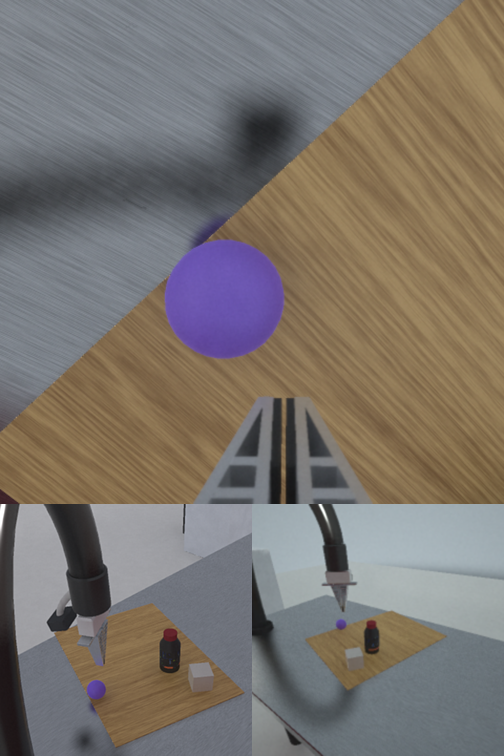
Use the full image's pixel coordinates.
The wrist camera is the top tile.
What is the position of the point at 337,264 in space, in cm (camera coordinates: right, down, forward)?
(3.3, 0.5, 17.4)

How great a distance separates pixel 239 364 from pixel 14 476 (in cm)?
10.8

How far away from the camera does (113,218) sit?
0.174 m

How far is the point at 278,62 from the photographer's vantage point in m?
0.159

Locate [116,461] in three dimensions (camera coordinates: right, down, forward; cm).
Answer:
(-5.6, 8.8, 19.8)

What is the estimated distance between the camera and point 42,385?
193mm

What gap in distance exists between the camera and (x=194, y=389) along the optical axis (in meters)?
0.188

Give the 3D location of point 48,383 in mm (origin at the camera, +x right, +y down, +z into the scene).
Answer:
(-82, 53, 192)

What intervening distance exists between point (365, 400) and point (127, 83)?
0.498ft

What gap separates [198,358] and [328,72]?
0.118 meters

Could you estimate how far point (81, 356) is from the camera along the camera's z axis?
0.620ft

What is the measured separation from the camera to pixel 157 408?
191mm

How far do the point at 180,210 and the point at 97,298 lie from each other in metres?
0.048

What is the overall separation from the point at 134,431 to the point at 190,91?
0.447 ft

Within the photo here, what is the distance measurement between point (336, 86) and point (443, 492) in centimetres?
17.8

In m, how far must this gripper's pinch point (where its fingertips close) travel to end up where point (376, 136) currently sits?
0.106

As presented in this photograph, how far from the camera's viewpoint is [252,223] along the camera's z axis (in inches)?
6.71

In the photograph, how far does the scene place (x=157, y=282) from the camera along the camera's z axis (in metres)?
0.180

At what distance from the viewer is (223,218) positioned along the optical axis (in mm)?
173
